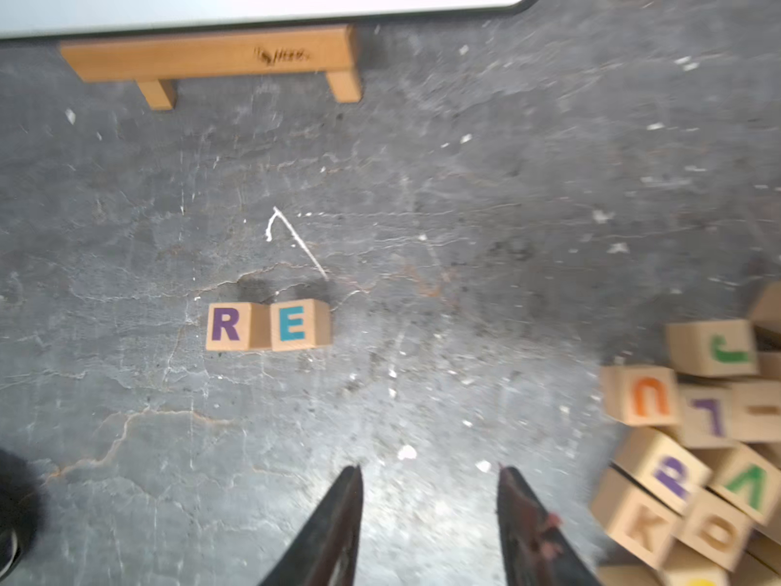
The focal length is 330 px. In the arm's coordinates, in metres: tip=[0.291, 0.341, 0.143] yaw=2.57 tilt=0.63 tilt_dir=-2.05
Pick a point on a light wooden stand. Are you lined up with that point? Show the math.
Light wooden stand: at (150, 59)
Going straight down, the gripper lands at: (451, 405)
Error right in the picture ≈ -0.195 m
Error up in the picture ≈ 0.209 m
Picture right, in the arm's axes = (cos(yaw), sin(yaw)) = (cos(2.57), sin(2.57)) = (-0.841, 0.541)
Picture up, in the arm's axes = (-sin(yaw), cos(yaw)) = (-0.541, -0.841)
Move = error right × picture right + error up × picture up = -0.195 × (-0.841, 0.541) + 0.209 × (-0.541, -0.841) = (0.051, -0.281) m
Goal = tip + move = (0.291, 0.341) + (0.051, -0.281) = (0.342, 0.060) m
Length of the move = √(0.051² + (-0.281)²) = 0.286 m
Lined up (within 0.02 m)? 0.286 ≥ 0.02, so no
